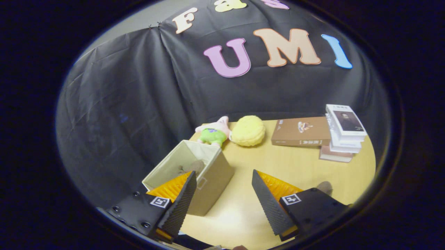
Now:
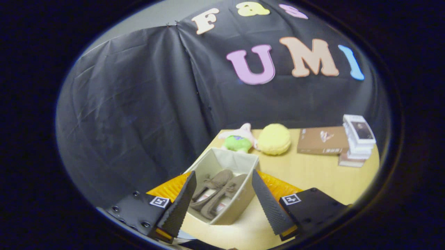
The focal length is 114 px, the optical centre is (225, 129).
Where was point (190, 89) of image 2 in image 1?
[171, 87]
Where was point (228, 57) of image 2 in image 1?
[205, 53]
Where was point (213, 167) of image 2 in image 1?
[186, 159]
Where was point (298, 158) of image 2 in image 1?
[273, 150]
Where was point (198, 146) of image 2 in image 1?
hidden
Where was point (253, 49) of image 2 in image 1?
[228, 43]
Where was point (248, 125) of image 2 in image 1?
[225, 118]
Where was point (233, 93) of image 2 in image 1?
[211, 88]
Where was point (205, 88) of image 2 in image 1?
[185, 85]
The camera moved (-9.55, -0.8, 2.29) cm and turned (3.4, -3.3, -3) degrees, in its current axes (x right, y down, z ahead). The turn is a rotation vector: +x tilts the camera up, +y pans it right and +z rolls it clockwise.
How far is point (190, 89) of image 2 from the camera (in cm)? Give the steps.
Match in image 1: (171, 87)
Lens distortion: too large to triangulate
Depth by eye ≈ 79.5 cm
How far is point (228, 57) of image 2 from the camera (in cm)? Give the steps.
Match in image 1: (205, 53)
Lens distortion: too large to triangulate
Depth by eye ≈ 65.1 cm
